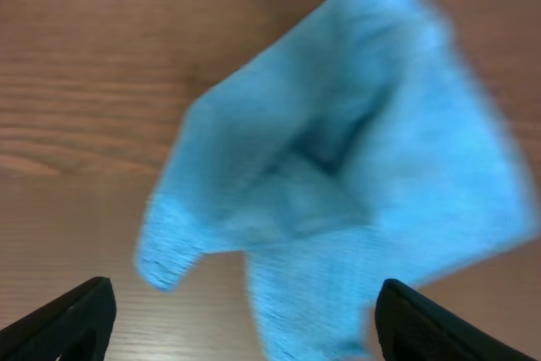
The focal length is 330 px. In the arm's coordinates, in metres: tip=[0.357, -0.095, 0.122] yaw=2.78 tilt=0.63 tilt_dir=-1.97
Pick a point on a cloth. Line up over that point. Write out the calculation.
Cloth: pixel (346, 174)
Where the gripper would land: (236, 262)
Gap right in the picture: about 0.072 m
Gap up in the picture: about 0.059 m
Picture right, in the arm's axes = (cos(yaw), sin(yaw)) = (cos(2.78), sin(2.78)) = (-0.935, 0.354)
Picture up, in the arm's axes = (-sin(yaw), cos(yaw)) = (-0.354, -0.935)
Move = gap right * picture right + gap up * picture up = 0.072 * (-0.935, 0.354) + 0.059 * (-0.354, -0.935) = (-0.088, -0.030) m
Goal = tip + move = (0.357, -0.095) + (-0.088, -0.030) = (0.269, -0.125) m
Length of the move = sqrt((-0.088)^2 + (-0.030)^2) = 0.093 m
Lined up before moving (within 0.02 m)? 0.093 >= 0.02, so no
